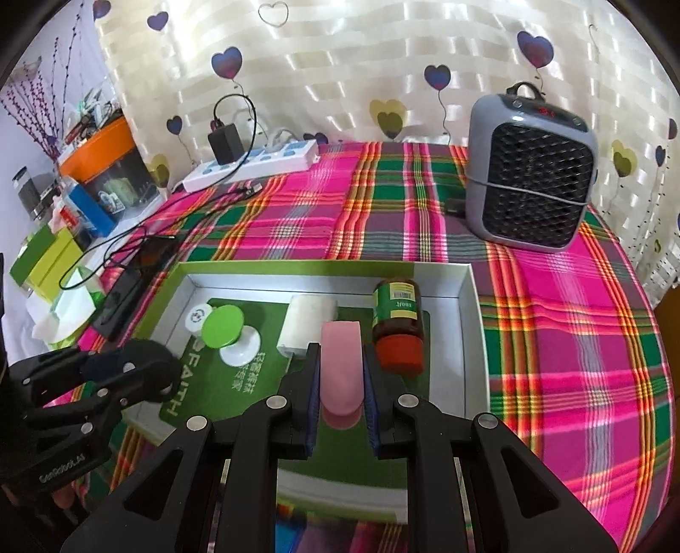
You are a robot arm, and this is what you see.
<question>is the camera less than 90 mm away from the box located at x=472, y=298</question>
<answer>no</answer>
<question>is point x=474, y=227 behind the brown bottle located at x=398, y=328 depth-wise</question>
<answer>yes</answer>
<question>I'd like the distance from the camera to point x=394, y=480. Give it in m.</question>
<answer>0.109</answer>
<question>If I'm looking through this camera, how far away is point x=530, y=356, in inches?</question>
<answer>5.4</answer>
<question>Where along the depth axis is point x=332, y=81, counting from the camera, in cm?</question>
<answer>32.5</answer>
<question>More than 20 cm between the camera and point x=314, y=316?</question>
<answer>no</answer>
